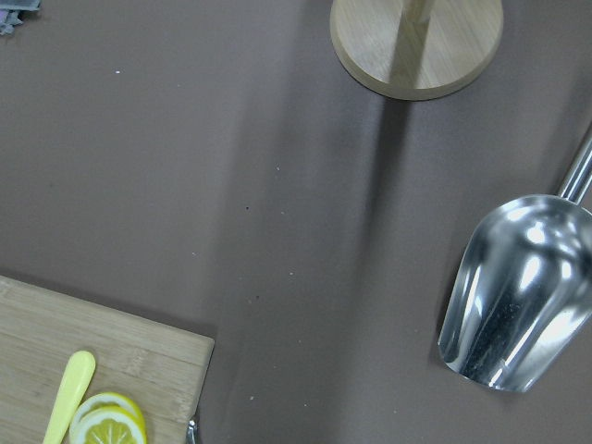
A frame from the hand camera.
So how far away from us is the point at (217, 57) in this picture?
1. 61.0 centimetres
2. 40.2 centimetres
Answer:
2
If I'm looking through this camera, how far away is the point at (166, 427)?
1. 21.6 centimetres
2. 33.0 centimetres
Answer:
2
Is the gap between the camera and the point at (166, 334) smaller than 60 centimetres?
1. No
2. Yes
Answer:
2
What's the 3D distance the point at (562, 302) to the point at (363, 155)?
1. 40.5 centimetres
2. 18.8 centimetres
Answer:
2
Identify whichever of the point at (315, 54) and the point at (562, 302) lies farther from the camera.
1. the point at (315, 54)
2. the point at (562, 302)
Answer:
1
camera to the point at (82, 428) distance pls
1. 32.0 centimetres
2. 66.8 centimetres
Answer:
1
